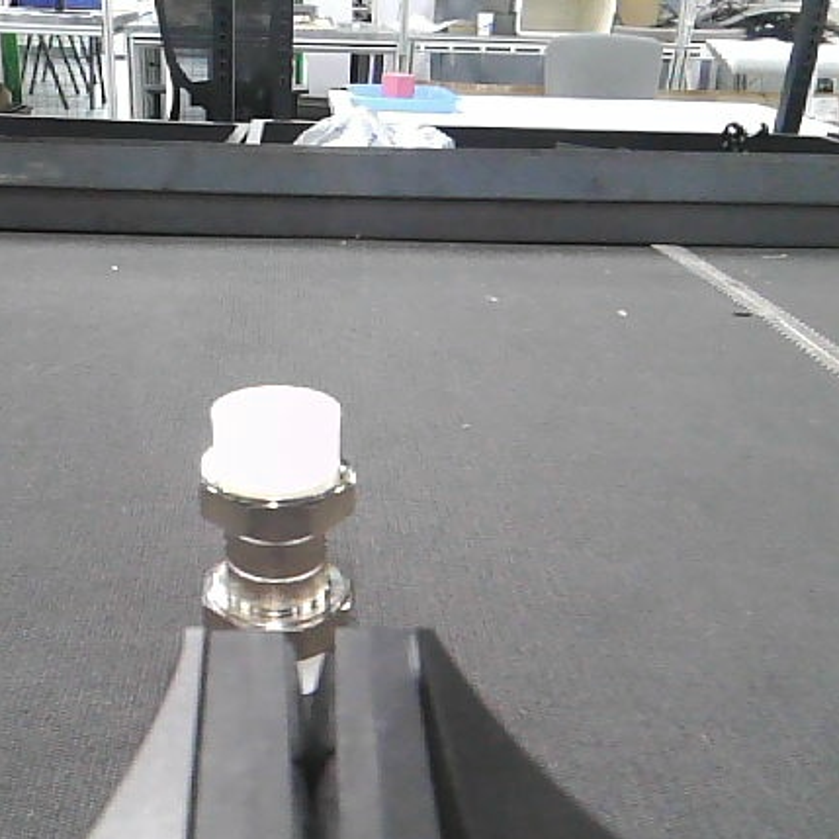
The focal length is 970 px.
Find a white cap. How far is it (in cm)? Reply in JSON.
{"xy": [276, 431], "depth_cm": 28.1}
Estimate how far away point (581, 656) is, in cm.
33.9
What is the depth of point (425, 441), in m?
0.499
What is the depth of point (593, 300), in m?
0.731
